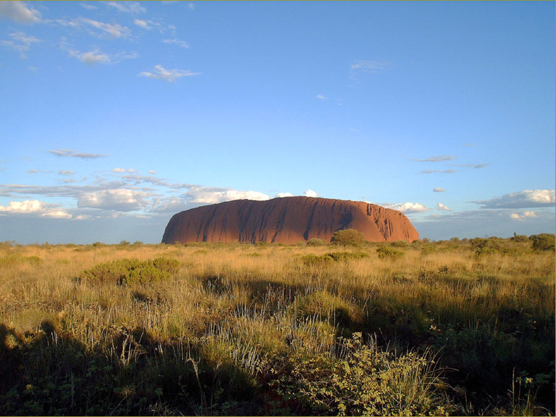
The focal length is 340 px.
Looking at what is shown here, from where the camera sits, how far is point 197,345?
4.00m

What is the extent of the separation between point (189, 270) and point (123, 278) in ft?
8.59

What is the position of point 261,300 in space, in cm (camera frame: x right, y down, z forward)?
(-32, 179, 665)

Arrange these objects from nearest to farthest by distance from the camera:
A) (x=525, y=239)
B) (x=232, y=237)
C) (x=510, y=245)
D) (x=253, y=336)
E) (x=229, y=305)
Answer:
(x=253, y=336), (x=229, y=305), (x=510, y=245), (x=525, y=239), (x=232, y=237)

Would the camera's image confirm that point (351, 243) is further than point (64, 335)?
Yes

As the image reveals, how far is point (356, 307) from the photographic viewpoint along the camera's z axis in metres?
5.60

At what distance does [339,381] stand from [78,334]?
11.0ft

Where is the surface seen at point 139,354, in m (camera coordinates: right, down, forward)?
(-1.57, 1.66, 3.88)

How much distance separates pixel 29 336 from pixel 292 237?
69.2m

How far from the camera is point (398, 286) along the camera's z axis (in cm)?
711

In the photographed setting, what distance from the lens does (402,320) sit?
5074 millimetres

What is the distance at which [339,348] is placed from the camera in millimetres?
4199

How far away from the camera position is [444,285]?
7.19 m

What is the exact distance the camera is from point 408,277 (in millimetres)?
8695

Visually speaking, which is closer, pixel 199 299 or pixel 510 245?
pixel 199 299

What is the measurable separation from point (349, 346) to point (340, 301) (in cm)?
199

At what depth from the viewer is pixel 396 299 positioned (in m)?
5.86

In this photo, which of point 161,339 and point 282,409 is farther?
point 161,339

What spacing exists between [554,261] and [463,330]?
401 inches

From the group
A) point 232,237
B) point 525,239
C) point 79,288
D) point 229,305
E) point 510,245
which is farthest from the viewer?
point 232,237

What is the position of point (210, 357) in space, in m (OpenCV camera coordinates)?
(-0.72, 1.58, 3.63)

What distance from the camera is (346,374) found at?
308 cm

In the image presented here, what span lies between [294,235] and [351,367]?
70.2 meters
